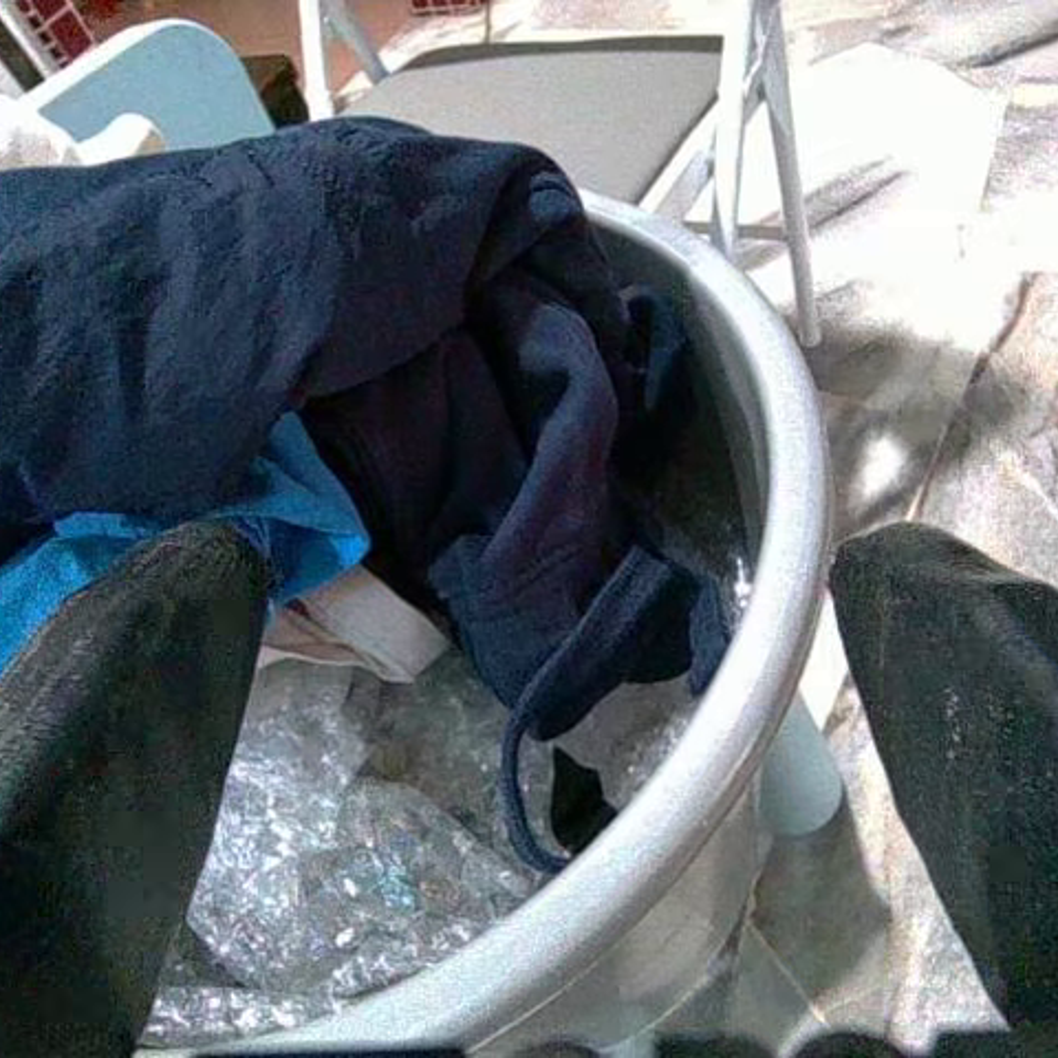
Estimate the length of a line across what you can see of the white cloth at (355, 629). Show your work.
True span ≈ 2.5 cm
Edge pixels: (352, 664), (363, 570)
Span in the image = √((363 - 352)² + (664 - 570)²) = 95 px
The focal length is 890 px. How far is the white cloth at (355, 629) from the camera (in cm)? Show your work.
Depth = focal length · true span / span in the image = 890 · 2.5 / 95 = 23.4 cm
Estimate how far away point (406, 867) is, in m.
0.206
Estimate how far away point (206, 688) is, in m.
0.083
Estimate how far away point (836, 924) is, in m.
0.679
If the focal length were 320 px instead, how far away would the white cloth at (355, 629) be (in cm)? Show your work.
Depth = focal length · true span / span in the image = 320 · 2.5 / 95 = 8.4 cm
